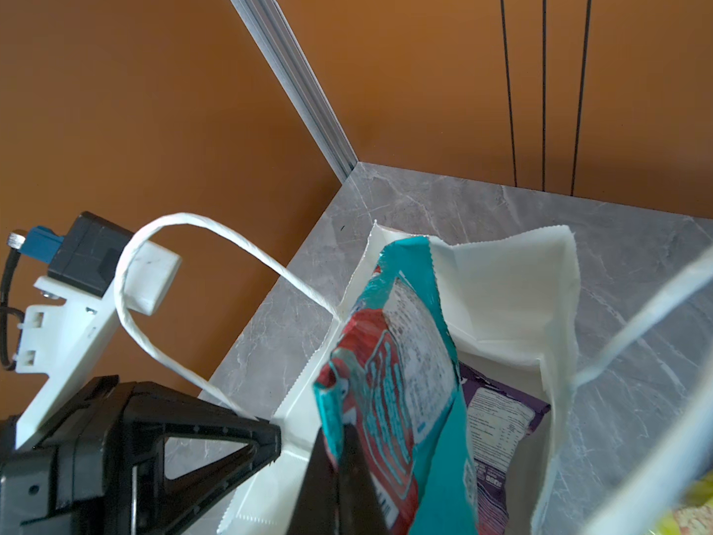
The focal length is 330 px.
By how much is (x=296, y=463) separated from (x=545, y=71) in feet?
1.378

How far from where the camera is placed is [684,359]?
13.69 inches

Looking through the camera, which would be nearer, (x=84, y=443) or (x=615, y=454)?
(x=84, y=443)

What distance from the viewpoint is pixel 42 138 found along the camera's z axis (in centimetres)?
35.6

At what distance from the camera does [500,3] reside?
0.329 meters

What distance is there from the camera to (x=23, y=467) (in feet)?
0.360

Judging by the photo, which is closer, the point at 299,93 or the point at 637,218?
the point at 637,218

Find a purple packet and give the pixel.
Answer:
(499,415)

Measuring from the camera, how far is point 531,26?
33.1 cm

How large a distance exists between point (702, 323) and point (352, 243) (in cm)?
44.5

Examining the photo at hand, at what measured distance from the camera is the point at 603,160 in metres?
0.410

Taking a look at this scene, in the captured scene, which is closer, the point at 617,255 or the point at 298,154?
the point at 617,255

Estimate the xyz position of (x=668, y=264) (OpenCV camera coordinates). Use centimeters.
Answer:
(34.6, -0.5, 39.3)

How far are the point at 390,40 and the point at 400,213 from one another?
253 mm

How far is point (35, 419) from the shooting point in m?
0.127

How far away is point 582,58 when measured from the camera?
0.333 metres

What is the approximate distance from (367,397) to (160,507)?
0.461 feet

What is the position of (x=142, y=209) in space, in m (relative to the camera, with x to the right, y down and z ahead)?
(-0.309, -0.079, 0.456)
